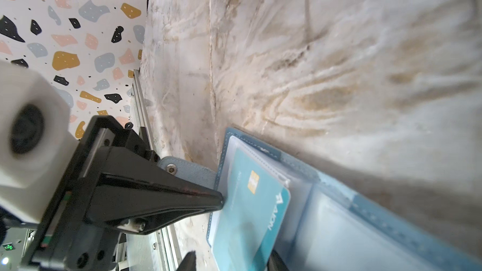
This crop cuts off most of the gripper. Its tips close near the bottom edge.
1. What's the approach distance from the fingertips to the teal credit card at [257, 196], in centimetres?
1.9
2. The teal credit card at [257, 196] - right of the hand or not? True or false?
true
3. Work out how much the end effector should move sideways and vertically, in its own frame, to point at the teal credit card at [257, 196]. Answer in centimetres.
right: 1.6, then up: 2.5
